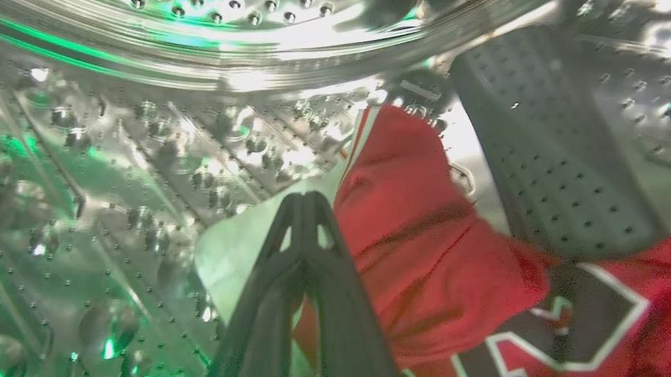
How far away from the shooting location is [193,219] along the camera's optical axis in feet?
0.710

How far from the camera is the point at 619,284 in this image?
0.139m

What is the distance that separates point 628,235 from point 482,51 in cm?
14.2

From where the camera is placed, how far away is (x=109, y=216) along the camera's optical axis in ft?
0.669

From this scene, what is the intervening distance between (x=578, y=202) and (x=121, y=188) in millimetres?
243

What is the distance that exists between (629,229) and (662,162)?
39mm

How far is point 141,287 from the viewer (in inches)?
7.69

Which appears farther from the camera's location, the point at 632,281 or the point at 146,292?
the point at 146,292

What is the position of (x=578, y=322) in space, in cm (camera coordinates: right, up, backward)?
(9.1, -5.0, -14.2)

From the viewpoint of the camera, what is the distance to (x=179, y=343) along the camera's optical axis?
0.189m

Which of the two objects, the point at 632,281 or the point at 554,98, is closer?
the point at 632,281

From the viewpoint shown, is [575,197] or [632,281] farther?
[575,197]

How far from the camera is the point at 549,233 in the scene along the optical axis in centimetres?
18.0

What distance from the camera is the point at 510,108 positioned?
0.710 ft

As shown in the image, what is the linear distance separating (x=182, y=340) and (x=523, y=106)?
228mm

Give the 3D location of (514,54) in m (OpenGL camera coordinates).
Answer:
(0.111, 0.084, -0.231)

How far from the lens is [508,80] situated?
0.224 metres

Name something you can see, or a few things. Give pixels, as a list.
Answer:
- drum [23,220]
